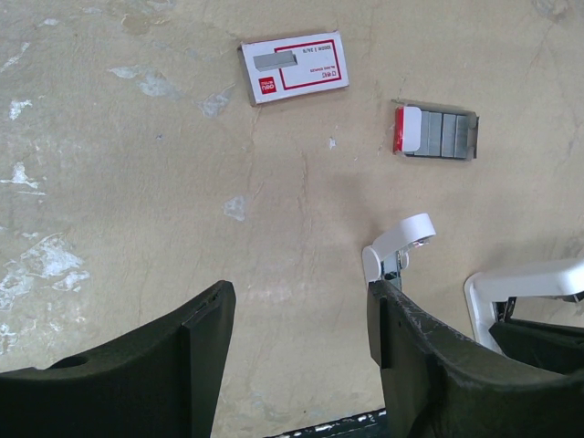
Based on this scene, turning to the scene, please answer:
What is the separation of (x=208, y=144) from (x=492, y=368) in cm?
23.0

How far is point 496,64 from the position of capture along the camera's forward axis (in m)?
0.327

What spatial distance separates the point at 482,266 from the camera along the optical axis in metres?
0.349

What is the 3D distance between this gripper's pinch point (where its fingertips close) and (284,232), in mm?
141

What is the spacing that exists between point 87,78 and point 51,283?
124mm

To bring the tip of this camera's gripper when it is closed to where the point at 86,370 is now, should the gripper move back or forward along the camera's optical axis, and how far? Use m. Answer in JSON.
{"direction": "back", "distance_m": 0.081}

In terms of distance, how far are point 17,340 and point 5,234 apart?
0.210 feet

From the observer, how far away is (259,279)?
0.286 m

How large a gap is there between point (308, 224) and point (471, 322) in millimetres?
191

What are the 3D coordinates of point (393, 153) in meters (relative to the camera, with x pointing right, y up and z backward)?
(0.081, 0.052, -0.306)

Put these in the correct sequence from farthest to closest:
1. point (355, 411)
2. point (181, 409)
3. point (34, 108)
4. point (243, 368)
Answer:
point (355, 411) > point (243, 368) > point (34, 108) > point (181, 409)

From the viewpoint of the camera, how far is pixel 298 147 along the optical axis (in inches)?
11.13

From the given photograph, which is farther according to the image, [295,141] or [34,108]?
[295,141]

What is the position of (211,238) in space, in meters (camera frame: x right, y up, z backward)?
(-0.054, -0.013, -0.272)

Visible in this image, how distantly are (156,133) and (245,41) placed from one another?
84 mm

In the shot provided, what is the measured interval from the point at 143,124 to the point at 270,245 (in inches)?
4.48

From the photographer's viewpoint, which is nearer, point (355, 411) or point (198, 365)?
point (198, 365)

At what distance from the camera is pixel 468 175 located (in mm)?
331

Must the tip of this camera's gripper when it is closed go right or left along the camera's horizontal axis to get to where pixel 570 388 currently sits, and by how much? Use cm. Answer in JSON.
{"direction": "right", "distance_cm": 2.2}

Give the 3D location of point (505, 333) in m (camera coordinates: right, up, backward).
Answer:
(0.178, -0.096, -0.311)

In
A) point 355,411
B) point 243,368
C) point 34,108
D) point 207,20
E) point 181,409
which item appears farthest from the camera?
point 355,411

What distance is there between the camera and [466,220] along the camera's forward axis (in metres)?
0.337

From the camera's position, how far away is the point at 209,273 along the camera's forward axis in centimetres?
27.5

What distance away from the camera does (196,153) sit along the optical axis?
263 millimetres

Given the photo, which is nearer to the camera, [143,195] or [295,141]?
[143,195]

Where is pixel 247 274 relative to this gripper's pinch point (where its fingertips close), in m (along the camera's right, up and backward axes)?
(-0.036, -0.013, -0.135)

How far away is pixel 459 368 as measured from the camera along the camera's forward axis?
0.217 ft
